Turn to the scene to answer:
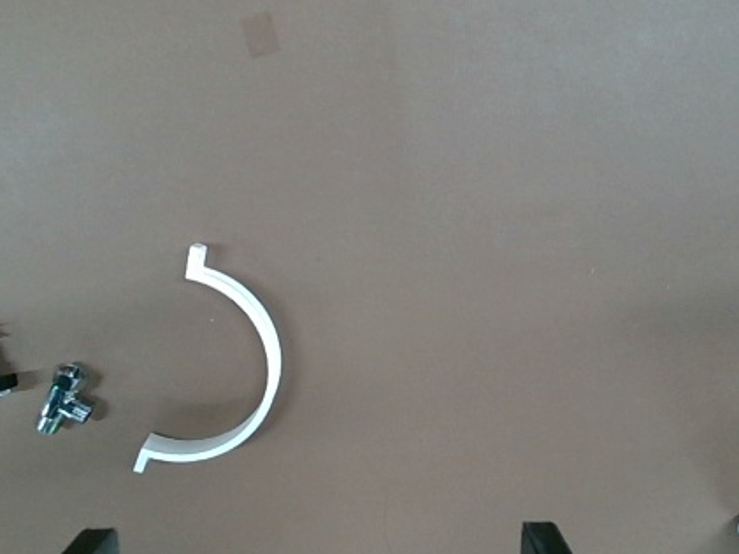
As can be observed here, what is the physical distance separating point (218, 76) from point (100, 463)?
333 mm

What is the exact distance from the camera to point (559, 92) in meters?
0.516

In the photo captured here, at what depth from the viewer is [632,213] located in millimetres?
533

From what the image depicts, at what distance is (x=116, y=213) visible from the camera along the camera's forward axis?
0.531 meters

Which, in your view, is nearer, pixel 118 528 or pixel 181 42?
pixel 181 42

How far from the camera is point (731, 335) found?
550 millimetres

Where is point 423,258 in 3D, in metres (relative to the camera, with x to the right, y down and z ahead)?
(0.043, -0.014, 0.538)

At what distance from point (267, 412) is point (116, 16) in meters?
0.328

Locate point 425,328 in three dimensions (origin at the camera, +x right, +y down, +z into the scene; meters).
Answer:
(0.045, 0.042, 0.548)

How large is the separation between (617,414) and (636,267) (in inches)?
4.88

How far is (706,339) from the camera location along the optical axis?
551 mm

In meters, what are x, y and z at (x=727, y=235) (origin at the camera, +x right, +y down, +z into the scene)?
(0.283, -0.032, 0.536)

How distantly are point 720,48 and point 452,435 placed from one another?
1.201 feet

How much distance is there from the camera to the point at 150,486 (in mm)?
571

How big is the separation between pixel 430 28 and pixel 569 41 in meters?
0.104

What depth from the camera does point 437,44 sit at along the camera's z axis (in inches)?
20.06

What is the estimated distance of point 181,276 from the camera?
1.770 feet

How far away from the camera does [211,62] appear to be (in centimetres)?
51.1

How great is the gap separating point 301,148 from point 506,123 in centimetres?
15.8

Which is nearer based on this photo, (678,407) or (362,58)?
(362,58)
